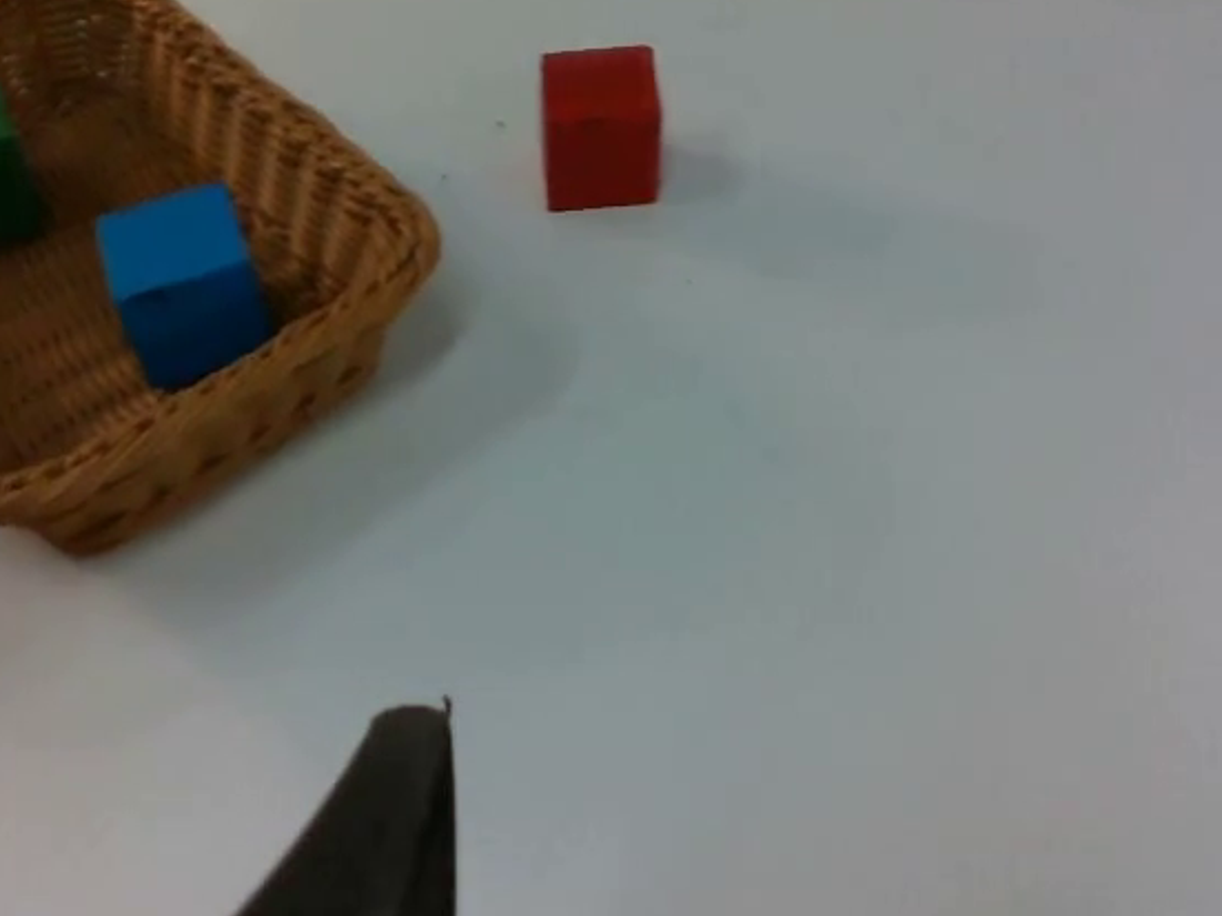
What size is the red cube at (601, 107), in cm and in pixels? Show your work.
Physical size ≈ 6.5 cm
Opposite edges: (600, 50), (603, 205)
Apparent size = √((603 − 600)² + (205 − 50)²) = 155 px
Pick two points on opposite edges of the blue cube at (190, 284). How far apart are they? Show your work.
Physical size ≈ 4.9 cm
Opposite edges: (118, 309), (250, 265)
Apparent size = √((250 − 118)² + (309 − 265)²) = 139 px
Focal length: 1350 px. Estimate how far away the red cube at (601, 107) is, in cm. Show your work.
Depth = focal length × physical size / apparent size = 1350 × 6.5 / 155 = 56.6 cm
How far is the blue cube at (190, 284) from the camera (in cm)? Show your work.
Depth = focal length × physical size / apparent size = 1350 × 4.9 / 139 = 47.6 cm
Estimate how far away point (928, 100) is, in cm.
62.8
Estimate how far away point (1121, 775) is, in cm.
40.8
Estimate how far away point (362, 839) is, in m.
0.092
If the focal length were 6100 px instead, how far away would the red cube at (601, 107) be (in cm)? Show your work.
Depth = focal length × physical size / apparent size = 6100 × 6.5 / 155 = 255.8 cm
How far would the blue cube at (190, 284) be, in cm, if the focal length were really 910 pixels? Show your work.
Depth = focal length × physical size / apparent size = 910 × 4.9 / 139 = 32.1 cm
